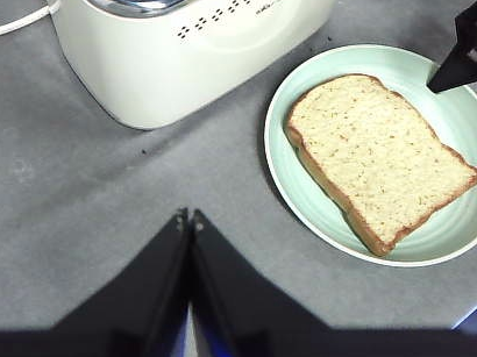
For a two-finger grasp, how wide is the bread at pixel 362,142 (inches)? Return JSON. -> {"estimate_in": 5.6}
